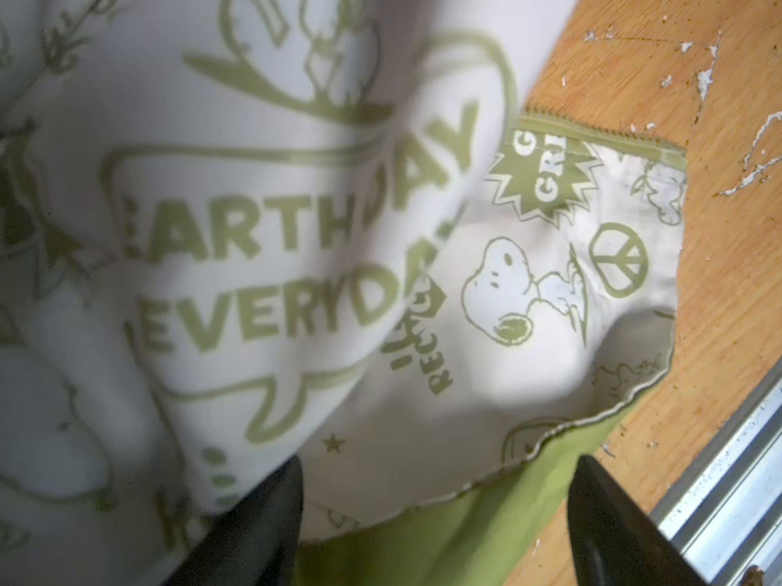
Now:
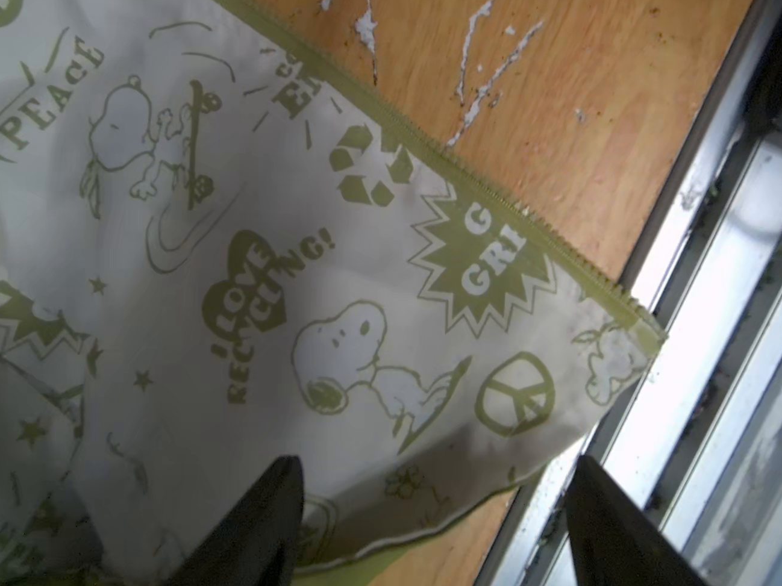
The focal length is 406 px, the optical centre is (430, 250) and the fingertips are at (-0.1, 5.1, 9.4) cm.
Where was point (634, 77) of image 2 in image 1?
out of view
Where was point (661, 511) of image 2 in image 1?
[764, 530]
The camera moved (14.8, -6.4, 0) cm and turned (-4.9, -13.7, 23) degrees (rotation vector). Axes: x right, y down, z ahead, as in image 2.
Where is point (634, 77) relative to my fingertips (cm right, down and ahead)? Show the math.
In image 1: out of view, so can't triangulate
Estimated depth ≈ 14.4 cm
Right of the camera ≈ 7.2 cm
Down from the camera ≈ -5.8 cm
From the fingertips = (right, down, depth) - fingertips = (7.2, -5.8, 14.4) - (-0.1, 5.1, 9.4) = (7.3, -10.9, 5.0) cm
If I closed now, would that point be between the fingertips? no
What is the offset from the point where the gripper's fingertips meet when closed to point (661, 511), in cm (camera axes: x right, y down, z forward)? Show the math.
In image 1: (764, 530)
Lens distortion: small
Without the rotation = (764, 530) rotated by (4.9, 13.7, -23) degrees = (1058, 350)
Disparity in x = 1058 - 661 = 397 px
Pixels from centre = 1058 - 430 = 628 px
Depth = (focal length × move right - pixels from centre × move ahead) / disparity = (406 × 14.8 - 628 × 0) / 397 = (6008.8 - 0) / 397 = 6008.8 / 397 = 15.1 cm
Right of the camera ≈ 8.6 cm
Down from the camera ≈ 9.1 cm
From the fingertips = (right, down, depth) - fingertips = (8.6, 9.1, 15.1) - (-0.1, 5.1, 9.4) = (8.7, 4.0, 5.7) cm
If I closed now, would that point be between the fingertips? no
